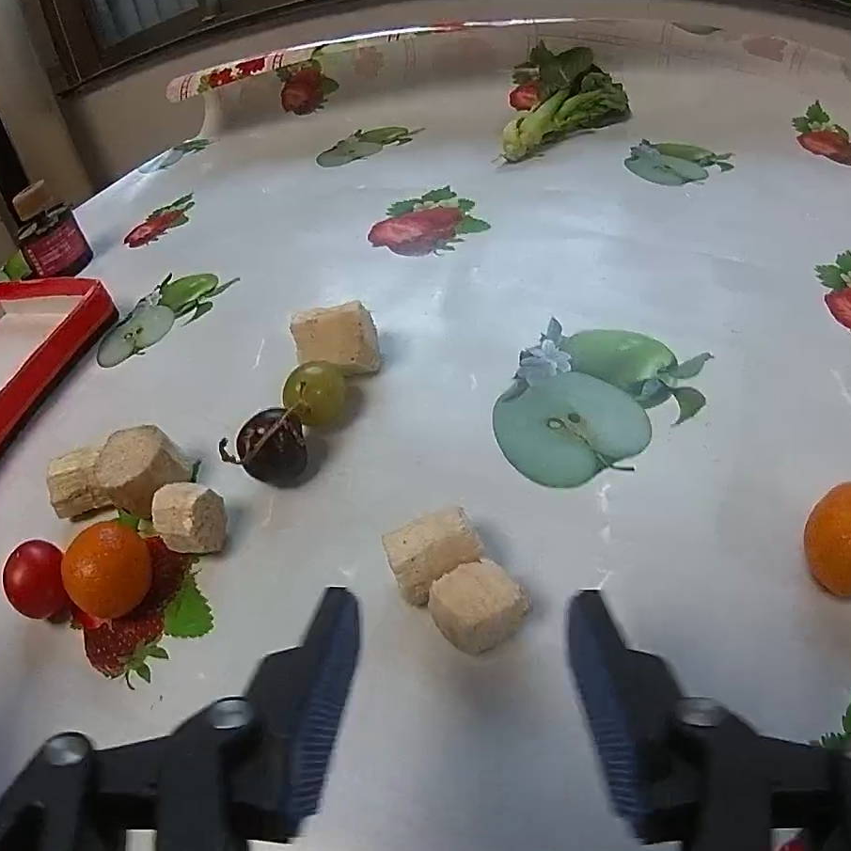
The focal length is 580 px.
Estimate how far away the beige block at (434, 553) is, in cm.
17.2
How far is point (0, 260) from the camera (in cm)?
162.6
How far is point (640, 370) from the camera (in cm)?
23.1
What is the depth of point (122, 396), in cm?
27.4
